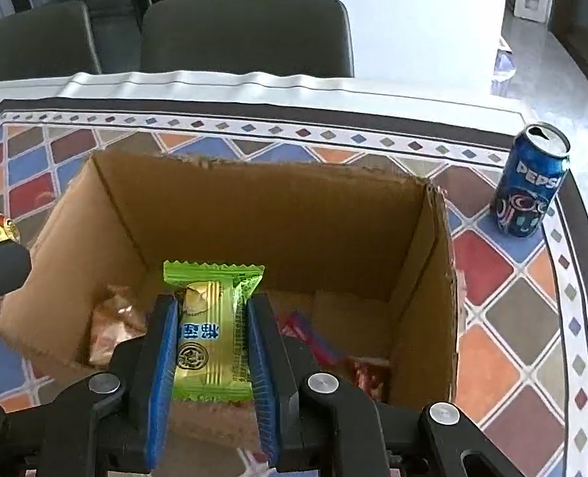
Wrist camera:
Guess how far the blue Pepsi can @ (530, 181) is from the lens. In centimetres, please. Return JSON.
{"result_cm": 33.4}
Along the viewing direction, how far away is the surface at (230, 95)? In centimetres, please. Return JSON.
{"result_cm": 57.2}
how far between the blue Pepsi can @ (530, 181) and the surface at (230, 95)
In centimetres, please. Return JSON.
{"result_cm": 42.8}
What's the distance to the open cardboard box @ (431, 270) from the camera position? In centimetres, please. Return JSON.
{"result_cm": 22.8}
